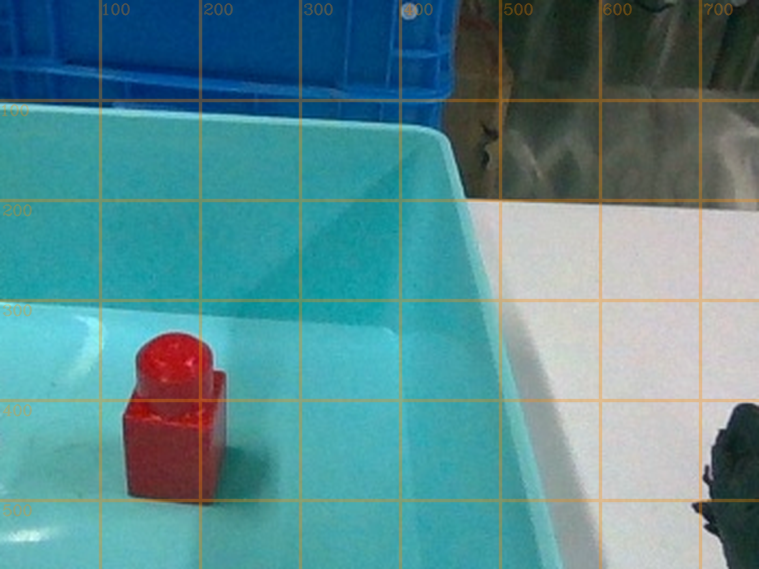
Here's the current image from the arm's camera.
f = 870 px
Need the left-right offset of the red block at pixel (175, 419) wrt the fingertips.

Left by 4.5 cm

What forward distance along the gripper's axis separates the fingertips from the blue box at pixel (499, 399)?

9.1 cm

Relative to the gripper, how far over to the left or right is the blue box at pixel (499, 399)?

Right by 4.6 cm

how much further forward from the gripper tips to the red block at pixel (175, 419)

13.9 cm

